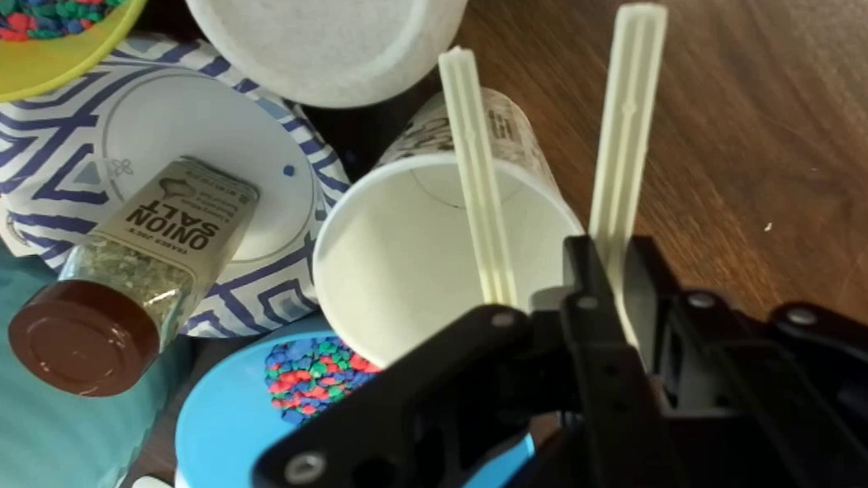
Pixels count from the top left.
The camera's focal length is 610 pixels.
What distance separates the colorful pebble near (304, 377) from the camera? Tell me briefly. It's about 329 millimetres away.
